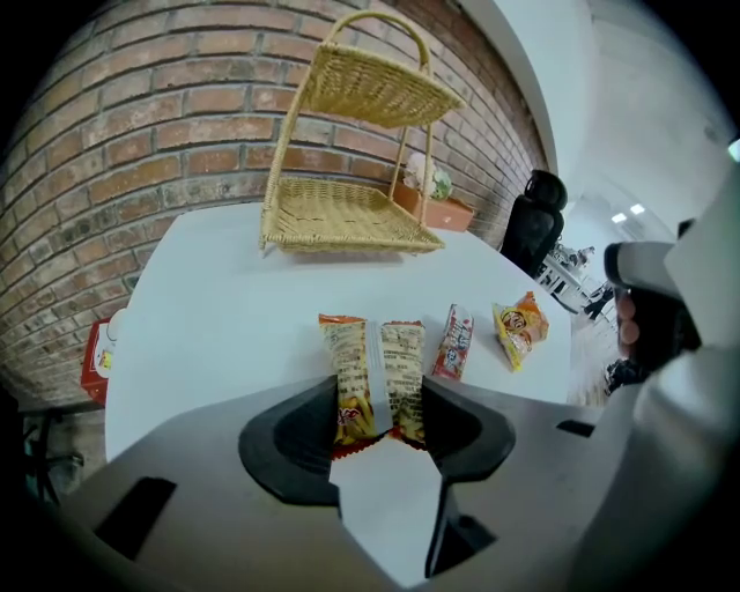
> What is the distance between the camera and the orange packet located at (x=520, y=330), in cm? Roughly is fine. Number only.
17
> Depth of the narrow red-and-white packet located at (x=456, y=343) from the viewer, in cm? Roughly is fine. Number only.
15
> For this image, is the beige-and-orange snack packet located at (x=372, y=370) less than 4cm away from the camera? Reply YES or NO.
NO
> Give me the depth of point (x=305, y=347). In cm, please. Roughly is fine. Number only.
13
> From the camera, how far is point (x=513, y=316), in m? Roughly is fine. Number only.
0.17
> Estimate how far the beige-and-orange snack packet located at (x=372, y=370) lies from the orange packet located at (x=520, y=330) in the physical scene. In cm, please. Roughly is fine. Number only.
19
